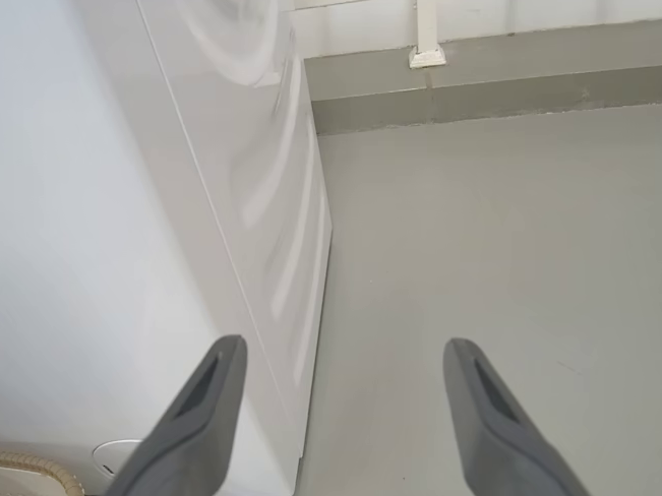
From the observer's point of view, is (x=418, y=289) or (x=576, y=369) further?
(x=418, y=289)

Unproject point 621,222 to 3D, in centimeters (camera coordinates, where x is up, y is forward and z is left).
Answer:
(3.3, 65.9, -37.7)

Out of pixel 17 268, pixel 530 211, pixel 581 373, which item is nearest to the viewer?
pixel 17 268

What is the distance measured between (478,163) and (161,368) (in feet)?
2.14

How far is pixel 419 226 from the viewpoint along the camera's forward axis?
0.72 metres

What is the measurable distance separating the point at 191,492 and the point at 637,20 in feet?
4.02

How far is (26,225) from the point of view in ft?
0.80

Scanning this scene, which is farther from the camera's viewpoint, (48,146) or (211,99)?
(211,99)

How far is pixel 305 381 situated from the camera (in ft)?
1.63

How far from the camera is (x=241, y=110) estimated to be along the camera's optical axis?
1.141ft

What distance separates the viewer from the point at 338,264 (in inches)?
26.88

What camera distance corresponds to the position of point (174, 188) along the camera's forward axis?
0.24 m

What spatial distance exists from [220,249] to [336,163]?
2.015 ft

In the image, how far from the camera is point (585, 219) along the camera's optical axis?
0.68 metres

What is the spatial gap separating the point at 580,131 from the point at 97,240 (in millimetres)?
820

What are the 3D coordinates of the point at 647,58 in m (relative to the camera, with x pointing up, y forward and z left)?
(0.324, 0.870, -0.540)

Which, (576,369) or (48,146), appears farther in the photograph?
(576,369)

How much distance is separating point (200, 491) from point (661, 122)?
3.176 ft

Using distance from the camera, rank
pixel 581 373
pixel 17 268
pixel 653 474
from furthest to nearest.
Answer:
1. pixel 581 373
2. pixel 653 474
3. pixel 17 268

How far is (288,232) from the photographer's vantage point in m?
0.47

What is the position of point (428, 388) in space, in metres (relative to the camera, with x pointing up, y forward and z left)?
(-0.145, 0.514, -0.099)

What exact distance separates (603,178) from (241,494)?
0.65 metres

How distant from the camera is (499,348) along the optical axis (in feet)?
1.76
